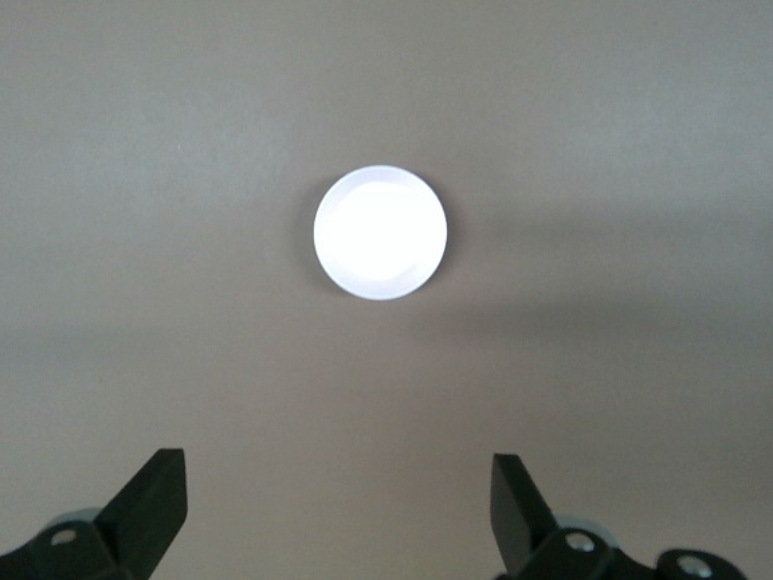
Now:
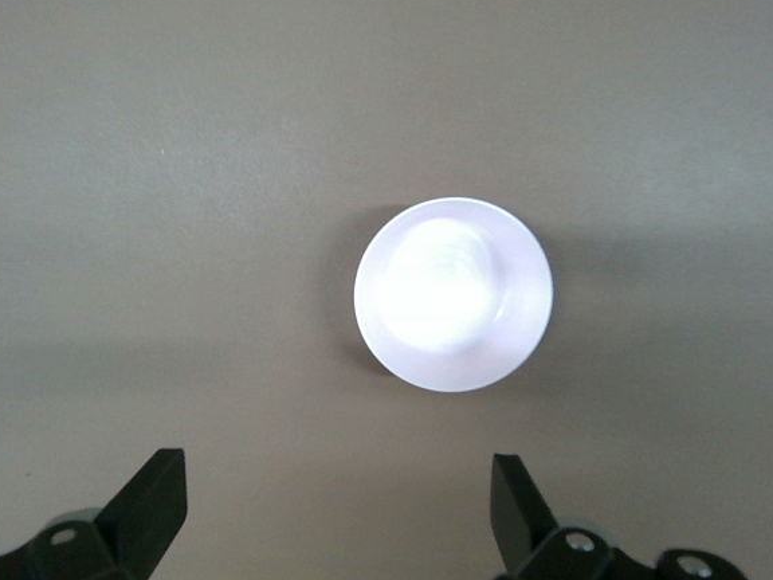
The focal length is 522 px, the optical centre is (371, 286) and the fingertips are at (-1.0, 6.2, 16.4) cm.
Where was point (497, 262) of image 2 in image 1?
[415, 213]
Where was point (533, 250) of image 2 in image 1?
[436, 205]
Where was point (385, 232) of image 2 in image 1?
[331, 195]
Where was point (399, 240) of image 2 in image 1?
[344, 201]
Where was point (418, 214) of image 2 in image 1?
[355, 179]
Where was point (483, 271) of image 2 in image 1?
[407, 220]
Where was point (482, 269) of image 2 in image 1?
[406, 218]
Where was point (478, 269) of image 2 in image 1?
[403, 218]
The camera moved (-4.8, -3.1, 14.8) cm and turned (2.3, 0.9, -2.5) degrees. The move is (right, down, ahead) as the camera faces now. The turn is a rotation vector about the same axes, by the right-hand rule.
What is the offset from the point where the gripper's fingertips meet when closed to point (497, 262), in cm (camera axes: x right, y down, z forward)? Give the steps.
Match in image 1: (415, 213)
Lens distortion: small
Without the rotation = (415, 213) rotated by (-2.3, -0.9, 2.5) degrees = (409, 236)
Parallax in x = 409 - 497 = -88 px
Pixels from centre = 409 - 371 = 38 px
Depth = (focal length · move right - pixels from centre · move ahead) / parallax = (522 · (-4.8) - 38 · 14.8) / (-88) = (-2505.6 - 562.4) / (-88) = -3068 / (-88) = 34.9 cm
Right of the camera = (x - centre x) · depth / focal length = (497 - 371) · 34.9 / 522 = 8.4 cm
Down from the camera = (y - centre y) · depth / focal length = (262 - 286) · 34.9 / 522 = -1.6 cm
Offset = (right, down, depth) - fingertips = (8.4, -1.6, 34.9) - (-1.0, 6.2, 16.4) = (9.4, -7.8, 18.5) cm
Between the fingers? no
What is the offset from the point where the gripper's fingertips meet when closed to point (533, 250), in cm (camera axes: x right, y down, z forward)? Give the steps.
Match in image 1: (436, 205)
Lens distortion: small
Without the rotation = (436, 205) rotated by (-2.3, -0.9, 2.5) degrees = (430, 229)
Parallax in x = 430 - 533 = -103 px
Pixels from centre = 430 - 371 = 59 px
Depth = (focal length · move right - pixels from centre · move ahead) / parallax = (522 · (-4.8) - 59 · 14.8) / (-103) = (-2505.6 - 873.2) / (-103) = -3378.8 / (-103) = 32.8 cm
Right of the camera = (x - centre x) · depth / focal length = (533 - 371) · 32.8 / 522 = 10.2 cm
Down from the camera = (y - centre y) · depth / focal length = (250 - 286) · 32.8 / 522 = -2.3 cm
Offset = (right, down, depth) - fingertips = (10.2, -2.3, 32.8) - (-1.0, 6.2, 16.4) = (11.2, -8.5, 16.4) cm
Between the fingers? no
